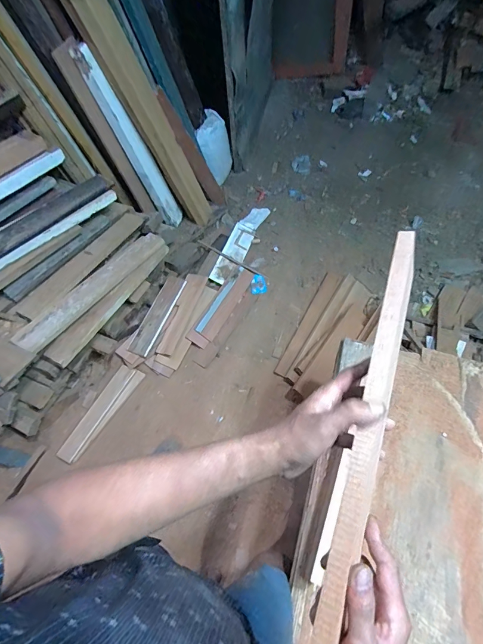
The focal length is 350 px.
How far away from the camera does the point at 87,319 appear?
1.35 metres

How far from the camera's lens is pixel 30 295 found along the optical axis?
4.411 feet

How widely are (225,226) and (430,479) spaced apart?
170.3cm

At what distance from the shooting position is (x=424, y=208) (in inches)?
87.37

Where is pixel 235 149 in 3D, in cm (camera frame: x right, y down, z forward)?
(-3.9, -118.8, 243.3)

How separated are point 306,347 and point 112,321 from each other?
85.9cm

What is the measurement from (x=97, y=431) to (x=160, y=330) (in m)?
0.51

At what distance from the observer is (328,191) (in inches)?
93.19

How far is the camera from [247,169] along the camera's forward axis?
2.45m

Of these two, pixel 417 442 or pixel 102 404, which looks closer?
pixel 417 442

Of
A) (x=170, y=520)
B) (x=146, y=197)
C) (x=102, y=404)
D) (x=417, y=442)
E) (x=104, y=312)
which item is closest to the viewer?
(x=170, y=520)

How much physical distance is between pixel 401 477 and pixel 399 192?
81.95 inches

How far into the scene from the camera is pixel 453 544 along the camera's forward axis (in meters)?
0.72

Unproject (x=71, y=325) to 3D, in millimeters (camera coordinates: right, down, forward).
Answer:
(-632, 12, 1308)

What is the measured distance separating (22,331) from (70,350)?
16.7cm

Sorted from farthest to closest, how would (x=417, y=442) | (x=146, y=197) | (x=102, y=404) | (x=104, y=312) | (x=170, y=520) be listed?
(x=146, y=197)
(x=102, y=404)
(x=104, y=312)
(x=417, y=442)
(x=170, y=520)

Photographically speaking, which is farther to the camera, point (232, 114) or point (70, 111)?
point (232, 114)

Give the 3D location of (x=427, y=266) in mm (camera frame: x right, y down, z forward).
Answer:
(1011, -302, 1912)

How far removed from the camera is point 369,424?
33.1cm

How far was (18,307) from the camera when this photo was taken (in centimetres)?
132.4

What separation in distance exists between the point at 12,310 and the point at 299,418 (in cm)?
132.8

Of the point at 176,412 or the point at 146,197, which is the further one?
the point at 146,197

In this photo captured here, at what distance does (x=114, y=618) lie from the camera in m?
0.27
